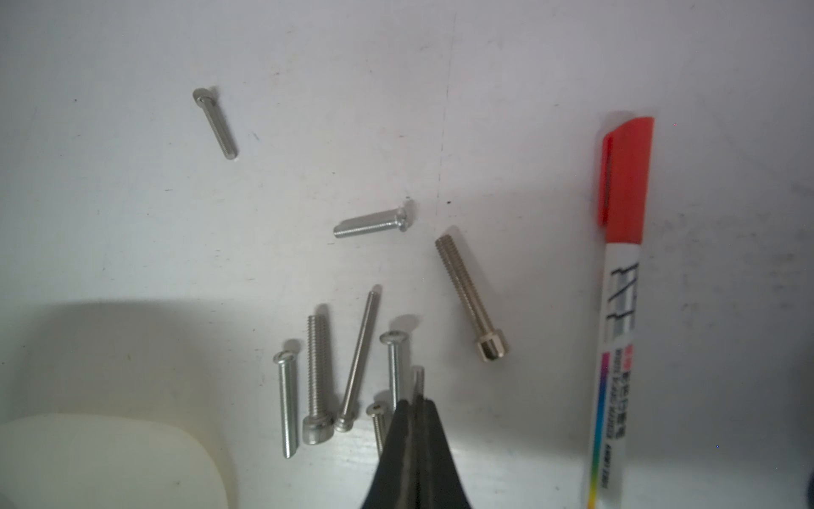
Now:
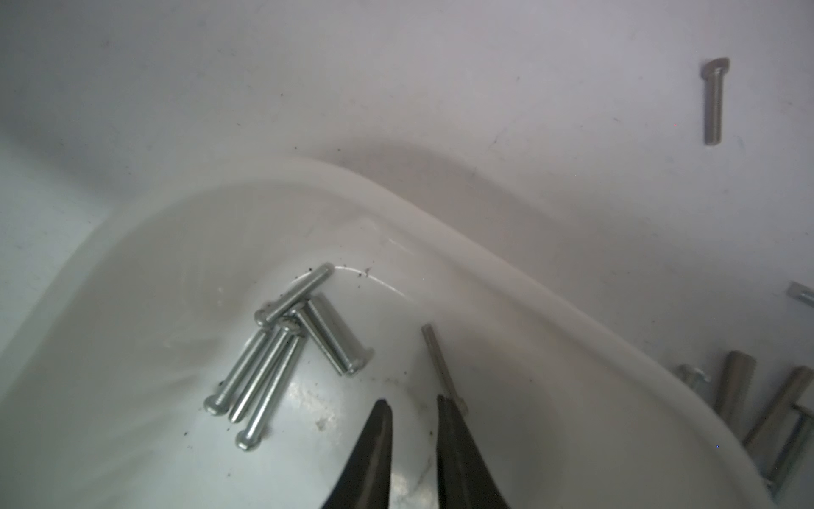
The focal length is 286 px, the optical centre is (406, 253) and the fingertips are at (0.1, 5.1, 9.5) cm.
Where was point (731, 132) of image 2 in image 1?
[245, 132]
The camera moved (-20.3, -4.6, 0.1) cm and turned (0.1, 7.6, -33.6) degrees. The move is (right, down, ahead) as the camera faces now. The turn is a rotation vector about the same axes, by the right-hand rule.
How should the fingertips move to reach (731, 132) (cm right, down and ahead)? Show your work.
Same point in image 1: (245, 132)
Lens distortion: small
With the camera's turn undone = (245, 132) rotated by (-0.1, -7.6, 33.6) degrees = (297, 40)
Parallax in x = 297 - 731 = -434 px
Pixels from centre = 297 - 406 = -109 px
Depth = (focal length * move right - pixels from centre * move ahead) / parallax = (286 * (-20.3) - (-109) * 0.1) / (-434) = (-5805.8 - (-10.9)) / (-434) = -5794.9 / (-434) = 13.4 cm
Right of the camera ≈ 15.3 cm
Down from the camera ≈ -5.3 cm
From the fingertips = (right, down, depth) - fingertips = (15.3, -5.3, 13.4) - (0.1, 5.1, 9.5) = (15.2, -10.4, 3.9) cm
Between the fingers? no
